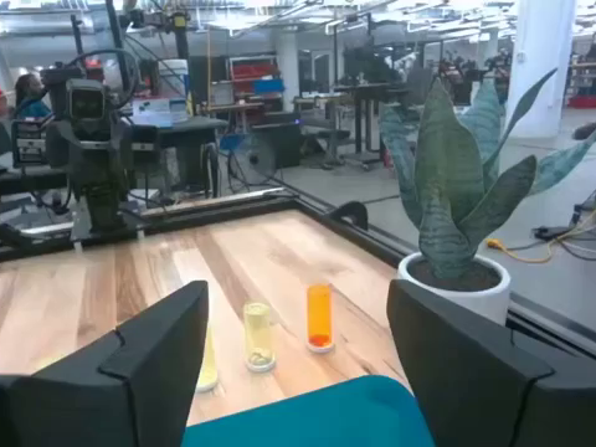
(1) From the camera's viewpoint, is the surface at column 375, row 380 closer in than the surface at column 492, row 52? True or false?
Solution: True
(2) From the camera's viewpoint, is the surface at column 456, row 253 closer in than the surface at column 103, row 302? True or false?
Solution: True
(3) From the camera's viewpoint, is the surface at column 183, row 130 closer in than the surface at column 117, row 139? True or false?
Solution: False
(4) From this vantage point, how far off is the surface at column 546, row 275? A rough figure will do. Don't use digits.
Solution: Ninety-eight inches
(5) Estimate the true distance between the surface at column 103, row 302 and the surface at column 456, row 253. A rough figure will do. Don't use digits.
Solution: Sixteen inches
